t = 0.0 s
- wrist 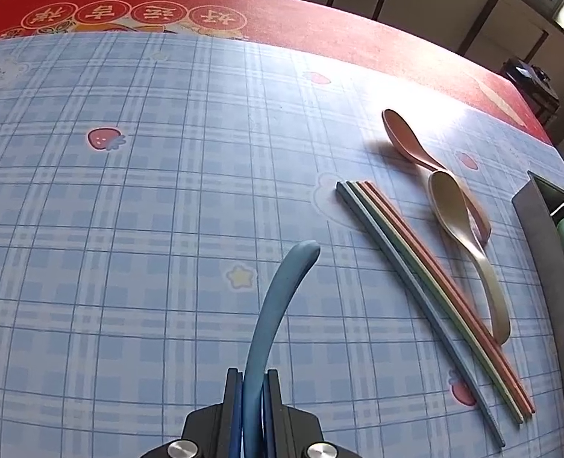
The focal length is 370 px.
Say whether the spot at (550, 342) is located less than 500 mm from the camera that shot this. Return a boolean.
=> true
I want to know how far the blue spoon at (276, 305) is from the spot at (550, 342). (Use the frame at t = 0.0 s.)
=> about 290 mm
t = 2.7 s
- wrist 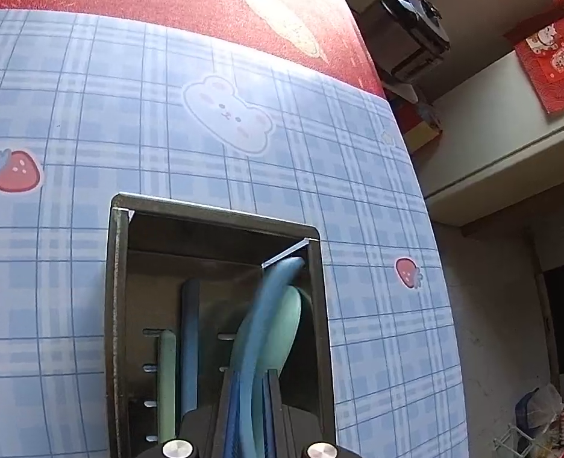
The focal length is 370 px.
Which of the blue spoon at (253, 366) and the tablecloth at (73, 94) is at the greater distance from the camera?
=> the tablecloth
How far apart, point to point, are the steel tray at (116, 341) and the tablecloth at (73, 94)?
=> about 147 mm
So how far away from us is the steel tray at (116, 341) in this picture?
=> about 109 mm
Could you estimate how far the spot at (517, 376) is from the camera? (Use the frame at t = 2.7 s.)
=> about 1940 mm
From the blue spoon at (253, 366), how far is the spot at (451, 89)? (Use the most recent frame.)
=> about 1929 mm
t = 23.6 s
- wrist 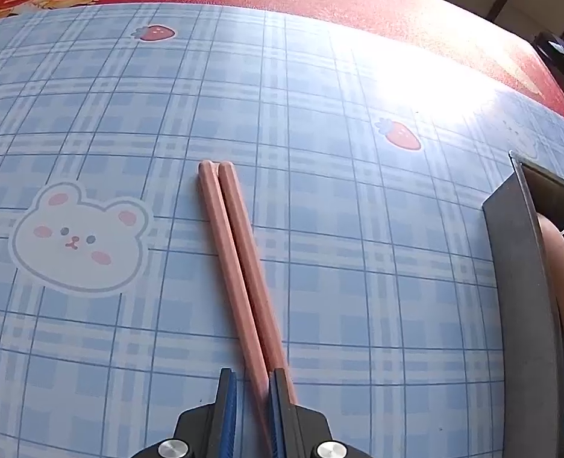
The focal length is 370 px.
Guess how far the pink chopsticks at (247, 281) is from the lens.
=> about 146 mm
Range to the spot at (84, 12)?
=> about 242 mm
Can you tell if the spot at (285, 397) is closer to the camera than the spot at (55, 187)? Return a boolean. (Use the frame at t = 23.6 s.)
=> true
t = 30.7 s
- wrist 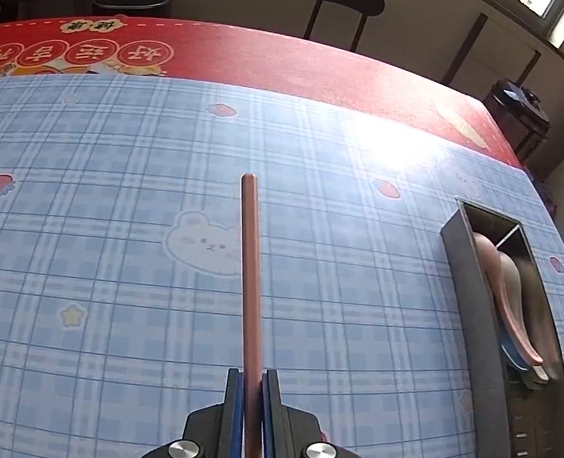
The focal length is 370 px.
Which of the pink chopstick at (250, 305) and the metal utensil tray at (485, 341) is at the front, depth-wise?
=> the pink chopstick
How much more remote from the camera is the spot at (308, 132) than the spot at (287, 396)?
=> about 174 mm
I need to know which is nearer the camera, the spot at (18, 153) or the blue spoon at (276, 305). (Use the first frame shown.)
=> the blue spoon at (276, 305)
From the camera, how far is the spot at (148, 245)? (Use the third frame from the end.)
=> about 156 mm
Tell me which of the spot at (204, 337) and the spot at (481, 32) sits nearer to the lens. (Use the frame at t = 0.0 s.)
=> the spot at (204, 337)
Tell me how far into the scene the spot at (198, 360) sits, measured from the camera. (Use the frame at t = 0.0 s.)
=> about 177 mm
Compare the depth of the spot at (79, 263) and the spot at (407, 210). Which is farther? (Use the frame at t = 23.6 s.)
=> the spot at (407, 210)
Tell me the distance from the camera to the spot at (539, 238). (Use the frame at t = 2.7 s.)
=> about 2682 mm
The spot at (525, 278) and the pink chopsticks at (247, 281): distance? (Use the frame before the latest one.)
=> about 134 mm
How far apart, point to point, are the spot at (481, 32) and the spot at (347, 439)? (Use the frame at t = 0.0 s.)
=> about 1627 mm
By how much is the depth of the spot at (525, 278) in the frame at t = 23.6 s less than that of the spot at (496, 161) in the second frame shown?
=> 1182 mm
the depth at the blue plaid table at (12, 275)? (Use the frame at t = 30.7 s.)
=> about 201 mm
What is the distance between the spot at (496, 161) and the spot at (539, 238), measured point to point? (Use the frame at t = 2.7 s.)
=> about 1946 mm
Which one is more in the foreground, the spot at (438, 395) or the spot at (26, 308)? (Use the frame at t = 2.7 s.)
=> the spot at (26, 308)
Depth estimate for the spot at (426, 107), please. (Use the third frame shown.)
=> about 245 mm
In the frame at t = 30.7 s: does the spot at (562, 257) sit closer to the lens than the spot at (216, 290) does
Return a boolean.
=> false
